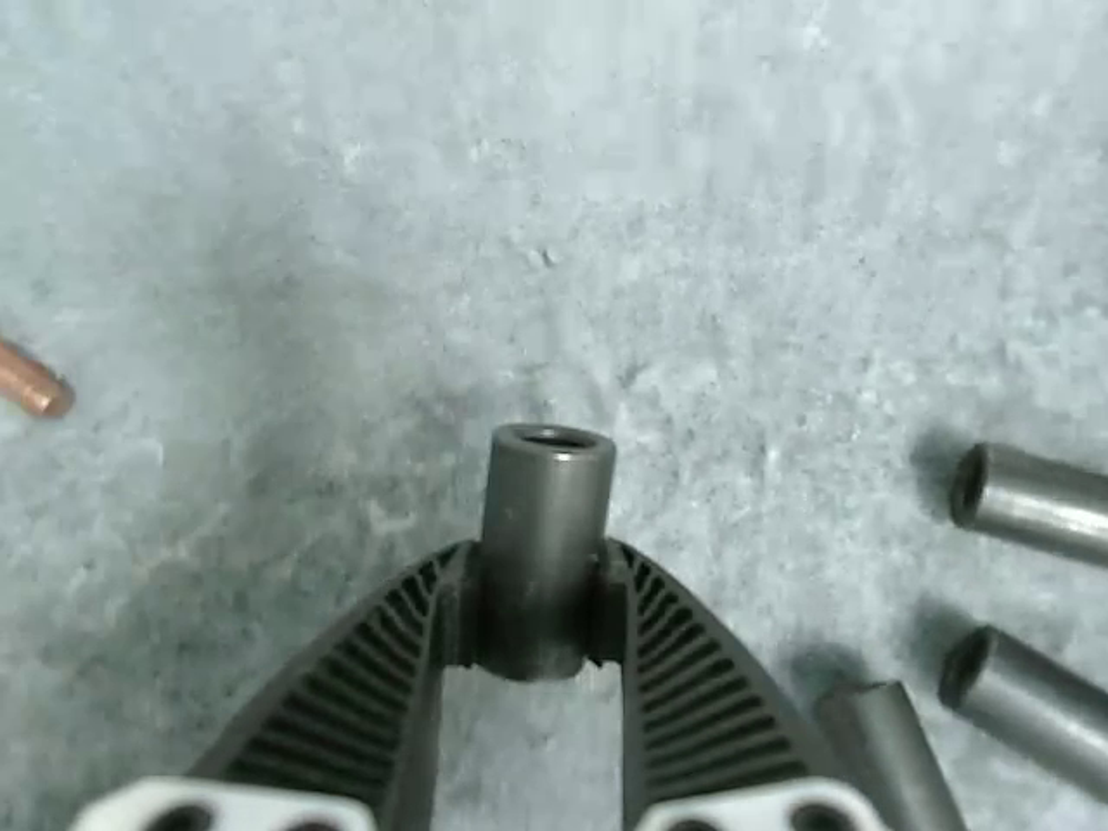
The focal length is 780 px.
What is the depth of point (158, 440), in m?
0.18
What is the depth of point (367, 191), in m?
0.20
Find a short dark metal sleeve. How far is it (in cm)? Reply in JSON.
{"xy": [547, 492], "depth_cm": 10.5}
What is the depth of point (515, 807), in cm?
14.7
